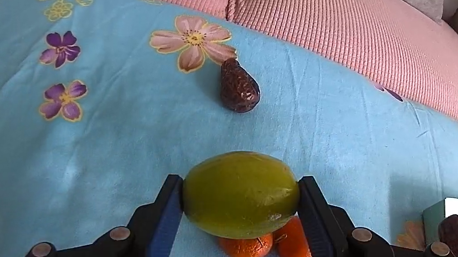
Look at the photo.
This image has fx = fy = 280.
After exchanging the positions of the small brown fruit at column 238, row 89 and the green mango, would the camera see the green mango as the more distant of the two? yes
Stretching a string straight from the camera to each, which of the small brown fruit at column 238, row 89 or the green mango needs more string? the small brown fruit
